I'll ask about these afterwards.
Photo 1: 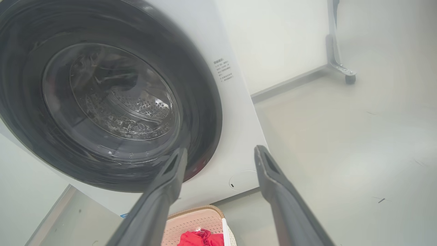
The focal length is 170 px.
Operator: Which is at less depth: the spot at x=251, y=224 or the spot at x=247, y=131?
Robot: That would be the spot at x=247, y=131.
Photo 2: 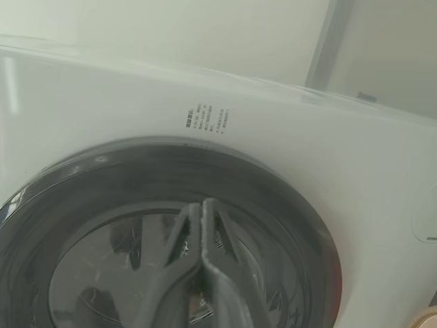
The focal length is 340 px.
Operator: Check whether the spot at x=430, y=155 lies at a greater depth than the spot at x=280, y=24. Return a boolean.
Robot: False
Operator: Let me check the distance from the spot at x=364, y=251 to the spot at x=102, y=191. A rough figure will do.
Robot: About 36cm.
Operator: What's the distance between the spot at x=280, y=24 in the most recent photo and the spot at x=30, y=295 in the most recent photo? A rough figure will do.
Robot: Straight line: 85cm.
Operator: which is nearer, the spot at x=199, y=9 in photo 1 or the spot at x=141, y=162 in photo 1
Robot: It looks like the spot at x=199, y=9 in photo 1 is nearer.
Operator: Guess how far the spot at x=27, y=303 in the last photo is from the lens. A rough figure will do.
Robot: 39cm.
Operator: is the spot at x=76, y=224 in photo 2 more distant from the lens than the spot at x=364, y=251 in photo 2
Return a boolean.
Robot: False
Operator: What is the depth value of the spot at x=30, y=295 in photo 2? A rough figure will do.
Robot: Looks like 39cm.
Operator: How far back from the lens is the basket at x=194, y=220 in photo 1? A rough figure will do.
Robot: Close to 51cm.
